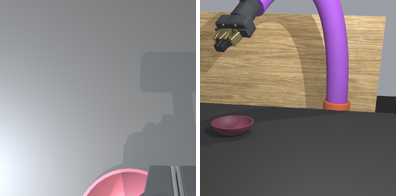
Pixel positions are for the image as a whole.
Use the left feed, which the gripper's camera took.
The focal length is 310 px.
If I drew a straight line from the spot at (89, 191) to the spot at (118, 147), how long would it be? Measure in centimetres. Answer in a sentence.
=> distance from the spot at (89, 191) to the spot at (118, 147) is roughly 6.0 centimeters
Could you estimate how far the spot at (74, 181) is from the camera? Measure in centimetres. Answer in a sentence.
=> The distance from the camera to the spot at (74, 181) is 31.4 centimeters.
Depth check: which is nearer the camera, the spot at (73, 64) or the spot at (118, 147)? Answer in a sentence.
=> Of the spot at (73, 64) and the spot at (118, 147), the shallower in depth is the spot at (118, 147).
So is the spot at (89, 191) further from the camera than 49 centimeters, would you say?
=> nope
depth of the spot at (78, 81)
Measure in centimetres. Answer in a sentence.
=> The depth of the spot at (78, 81) is 36.1 centimeters.
